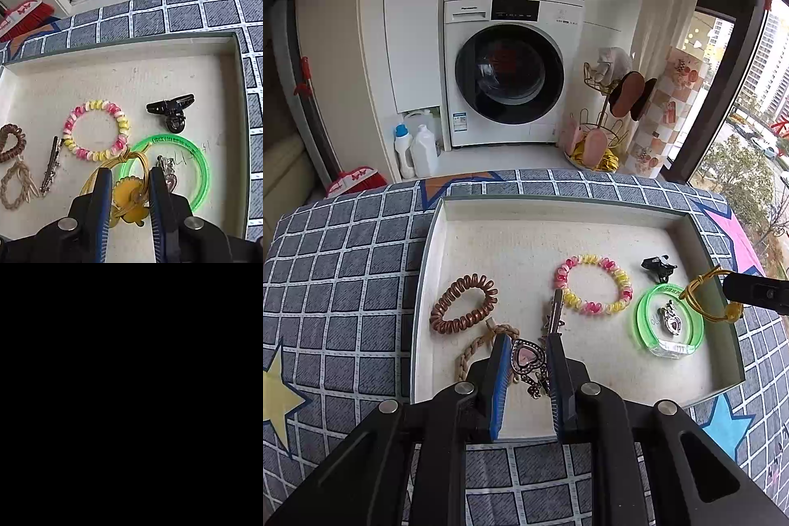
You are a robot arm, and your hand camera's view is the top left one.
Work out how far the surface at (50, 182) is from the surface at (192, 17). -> around 9.4 inches
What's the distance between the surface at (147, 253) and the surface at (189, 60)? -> around 7.4 inches
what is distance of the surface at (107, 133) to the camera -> around 9.8 inches
